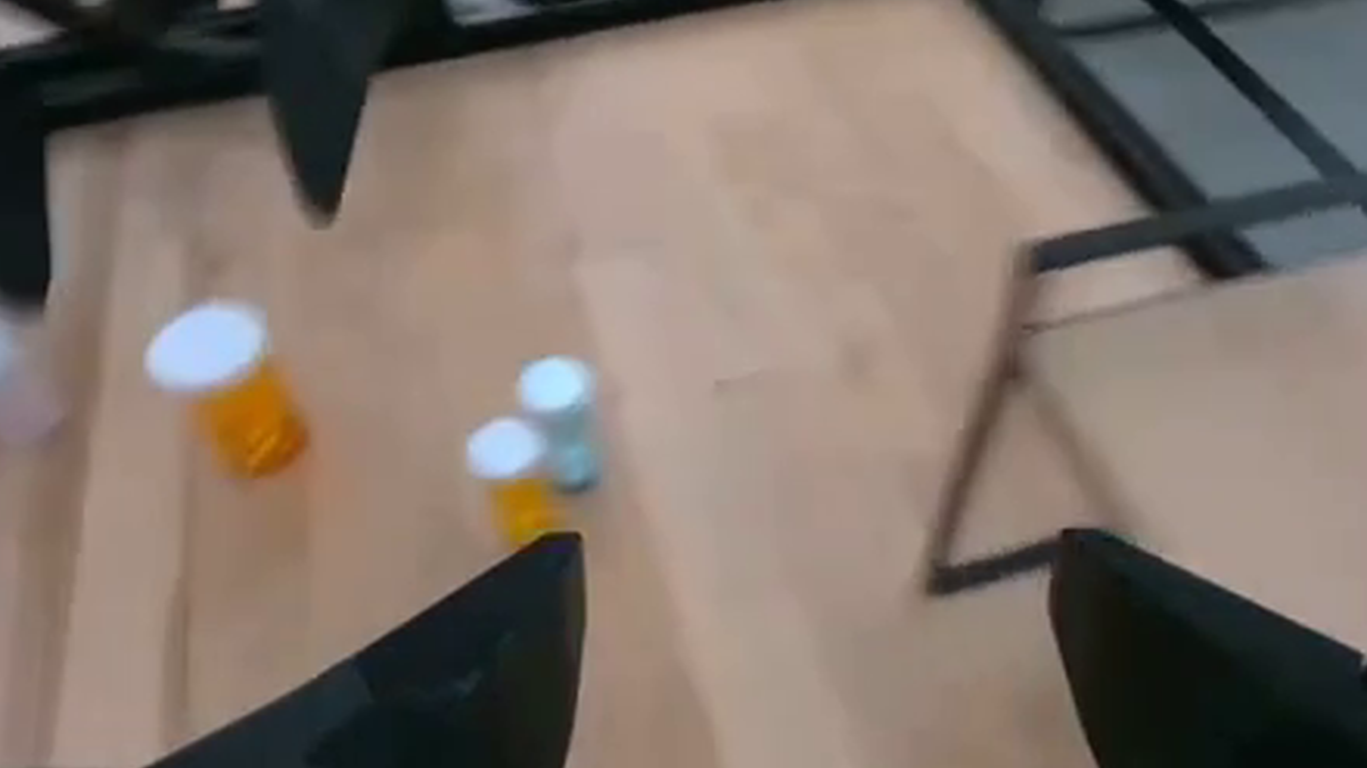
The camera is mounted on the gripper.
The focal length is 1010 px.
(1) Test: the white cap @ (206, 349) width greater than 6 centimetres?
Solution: no
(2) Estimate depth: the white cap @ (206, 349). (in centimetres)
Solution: Around 40.0 centimetres.
